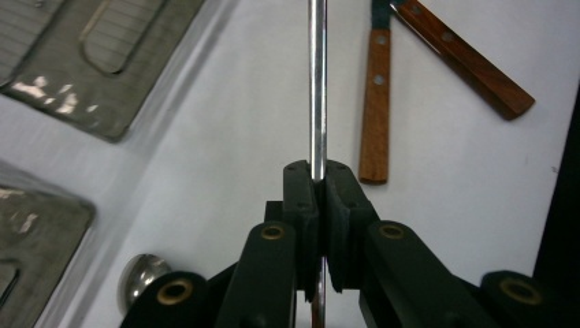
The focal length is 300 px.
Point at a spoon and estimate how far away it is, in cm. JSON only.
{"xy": [148, 267], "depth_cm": 17.0}
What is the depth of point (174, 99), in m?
0.20
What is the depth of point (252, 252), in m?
0.06
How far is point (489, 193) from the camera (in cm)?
16.2
